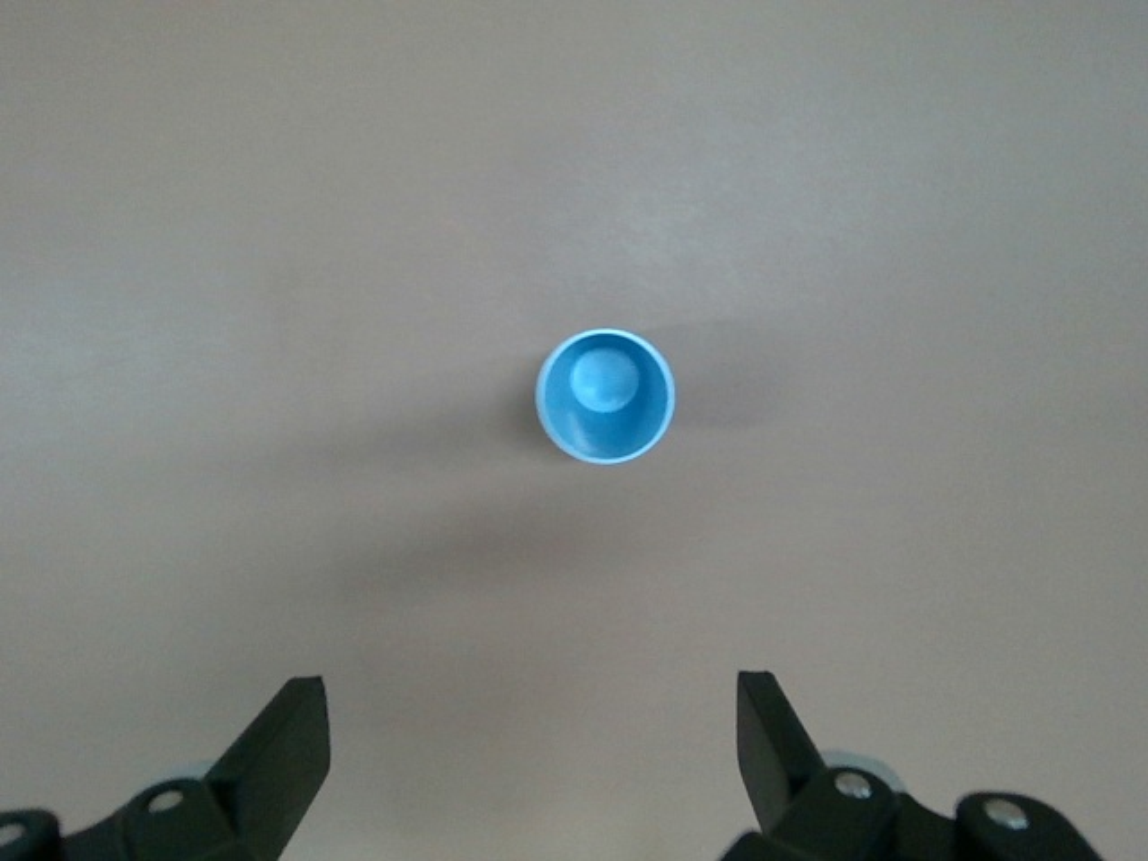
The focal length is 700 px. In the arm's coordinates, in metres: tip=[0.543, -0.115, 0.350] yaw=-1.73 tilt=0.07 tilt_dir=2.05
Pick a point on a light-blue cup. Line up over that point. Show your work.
Light-blue cup: pixel (603, 395)
Where the gripper would land: (585, 439)
Gap right in the image ≈ 0.013 m
Gap up in the image ≈ 0.032 m
Image right, in the arm's axes = (cos(yaw), sin(yaw)) = (cos(-1.73), sin(-1.73)) = (-0.159, -0.987)
Image up, in the arm's axes = (-sin(yaw), cos(yaw)) = (0.987, -0.159)
Move = gap right × image right + gap up × image up = 0.013 × (-0.159, -0.987) + 0.032 × (0.987, -0.159) = (0.030, -0.018) m
Goal = tip + move = (0.543, -0.115) + (0.030, -0.018) = (0.573, -0.133) m
Length of the move = √(0.030² + (-0.018)²) = 0.035 m
Lined up before the move (within 0.02 m)? 0.035 ≥ 0.02, so no
